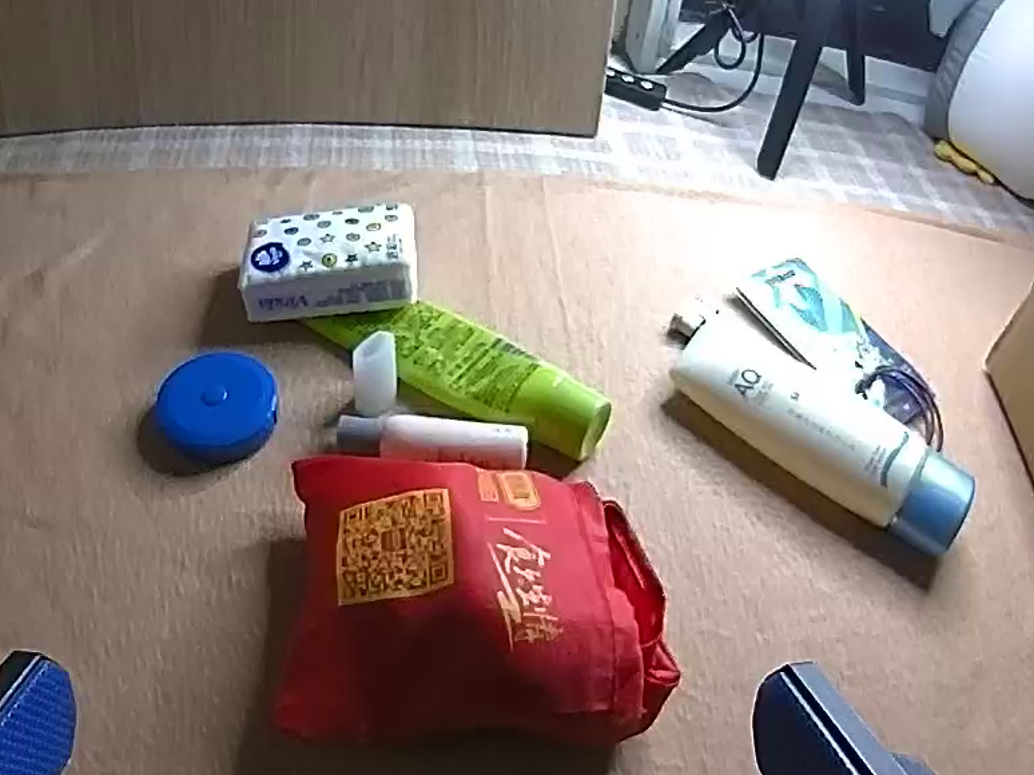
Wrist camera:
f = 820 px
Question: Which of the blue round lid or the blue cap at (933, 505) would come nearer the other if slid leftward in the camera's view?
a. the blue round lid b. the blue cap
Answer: b. the blue cap

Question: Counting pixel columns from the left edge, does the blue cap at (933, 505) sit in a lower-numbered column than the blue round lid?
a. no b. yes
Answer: a. no

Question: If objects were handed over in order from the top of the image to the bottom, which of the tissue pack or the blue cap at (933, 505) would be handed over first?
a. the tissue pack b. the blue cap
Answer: a. the tissue pack

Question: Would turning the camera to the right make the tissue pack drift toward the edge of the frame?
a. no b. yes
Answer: b. yes

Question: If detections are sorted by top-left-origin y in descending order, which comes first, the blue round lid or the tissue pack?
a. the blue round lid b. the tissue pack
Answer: a. the blue round lid

